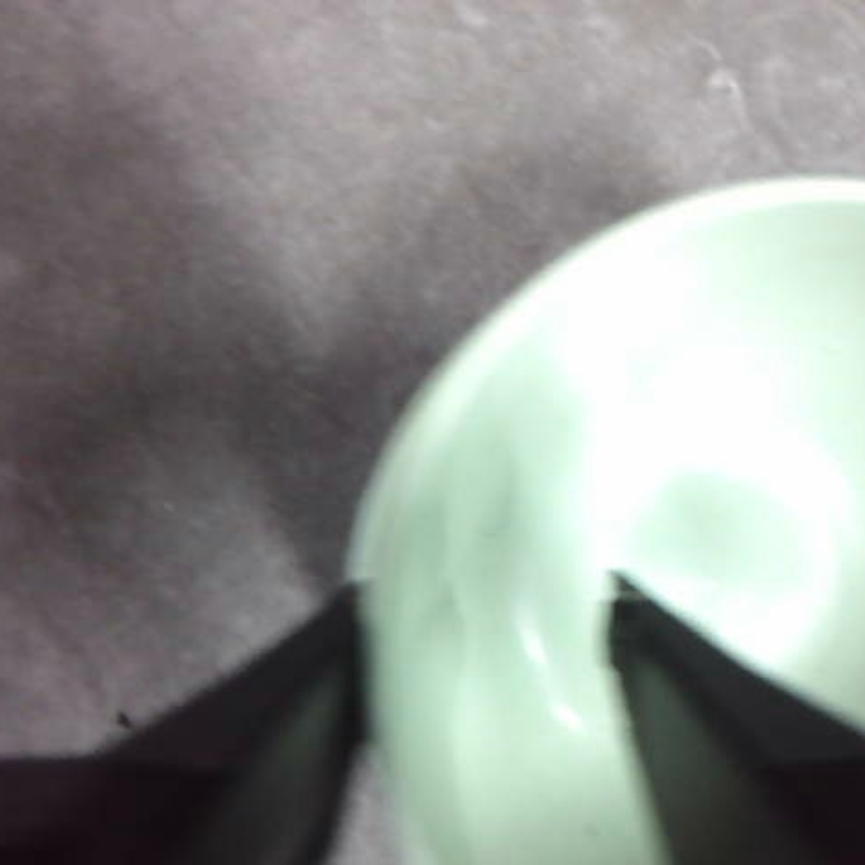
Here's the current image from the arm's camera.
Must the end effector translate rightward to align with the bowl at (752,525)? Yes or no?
Yes
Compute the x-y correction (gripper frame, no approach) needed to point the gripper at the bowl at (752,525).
Right by 6.5 centimetres / down by 2.2 centimetres
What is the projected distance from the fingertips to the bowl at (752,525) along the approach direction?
7.0 centimetres
